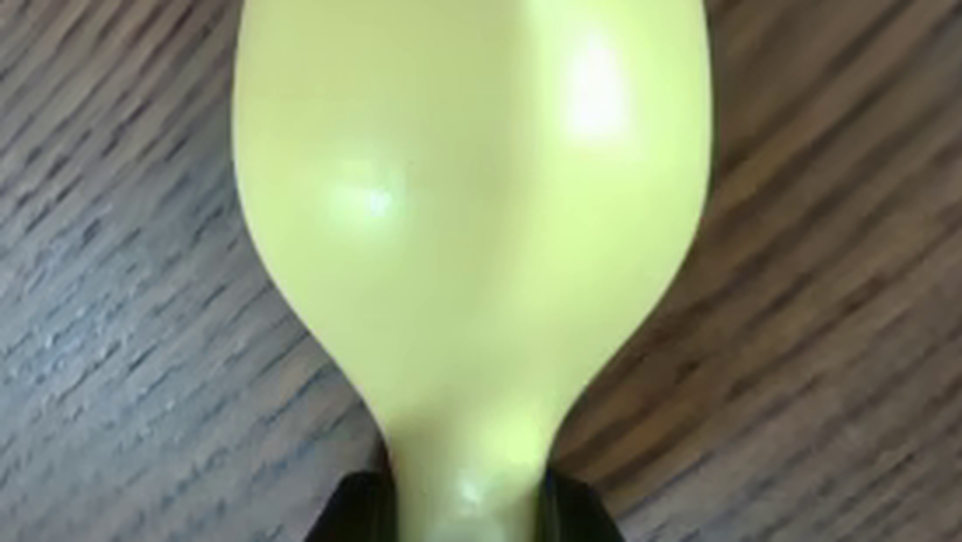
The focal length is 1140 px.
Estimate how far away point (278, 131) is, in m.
0.086
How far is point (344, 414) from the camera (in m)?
0.096
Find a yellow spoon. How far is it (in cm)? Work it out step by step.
Location: (470, 50)
Edges: (250, 223), (694, 223)
Size in pixels = 694 - 250 = 444 px
Real size: about 3.4 cm
Depth = focal length * real size / size in pixels = 1140 * 3.4 / 444 = 8.7 cm
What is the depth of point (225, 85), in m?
0.089
